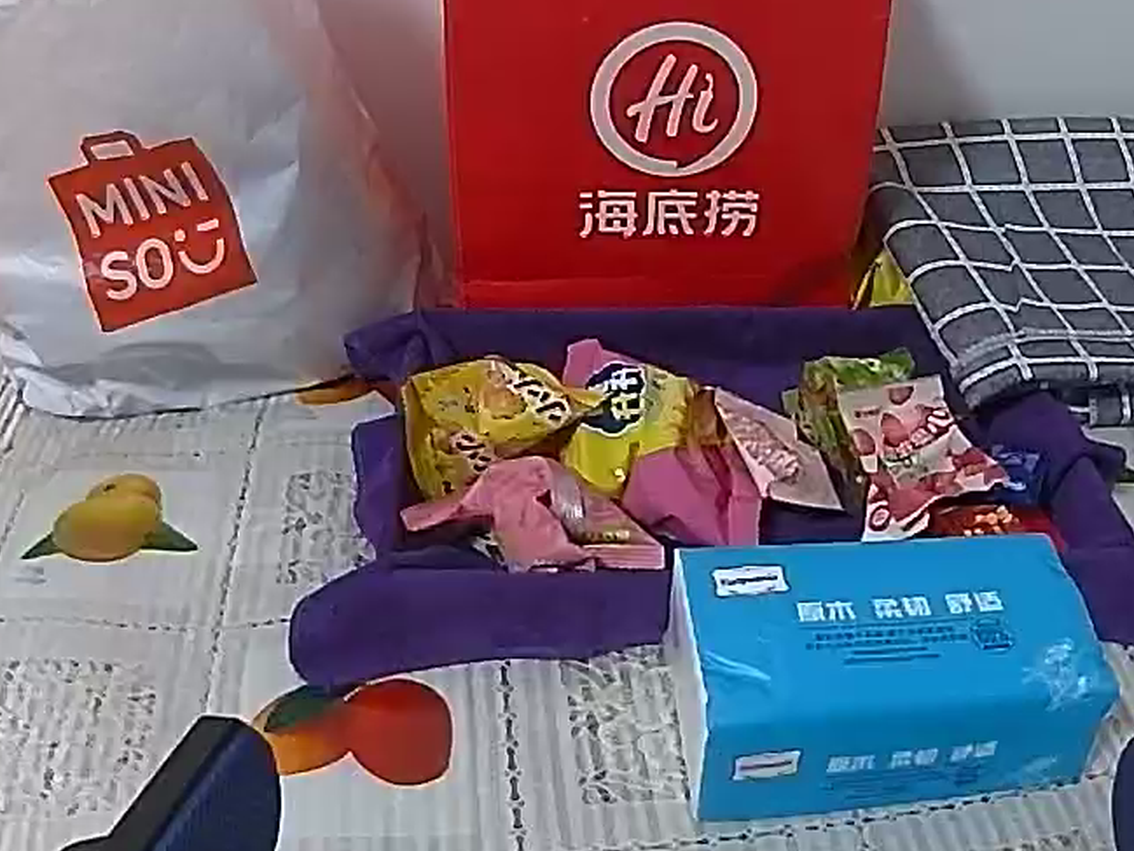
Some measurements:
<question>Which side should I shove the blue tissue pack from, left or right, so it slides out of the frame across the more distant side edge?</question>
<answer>Right</answer>
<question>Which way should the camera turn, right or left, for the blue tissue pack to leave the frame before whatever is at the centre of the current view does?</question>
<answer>Left</answer>
